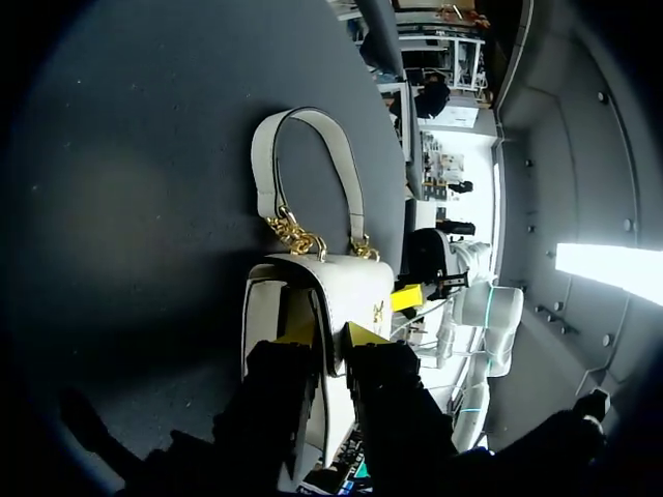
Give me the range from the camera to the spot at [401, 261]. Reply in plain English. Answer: The depth of the spot at [401, 261] is 77.8 cm.
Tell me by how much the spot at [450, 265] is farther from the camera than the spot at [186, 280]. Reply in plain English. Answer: Along the optical axis, the spot at [450, 265] is offset behind the spot at [186, 280] by 24.5 cm.
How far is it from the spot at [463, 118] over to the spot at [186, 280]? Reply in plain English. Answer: Measured point to point, the spot at [463, 118] and the spot at [186, 280] are 477.8 cm apart.
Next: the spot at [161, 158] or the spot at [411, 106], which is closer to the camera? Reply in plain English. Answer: Looking at the spot at [161, 158] and the spot at [411, 106], the camera sits closer to the spot at [161, 158].
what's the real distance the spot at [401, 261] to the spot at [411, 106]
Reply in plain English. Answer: The segment joining the spot at [401, 261] and the spot at [411, 106] has a length of 124.7 cm.
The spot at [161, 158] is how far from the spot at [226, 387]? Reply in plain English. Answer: Measured point to point, the spot at [226, 387] and the spot at [161, 158] are 12.3 cm apart.
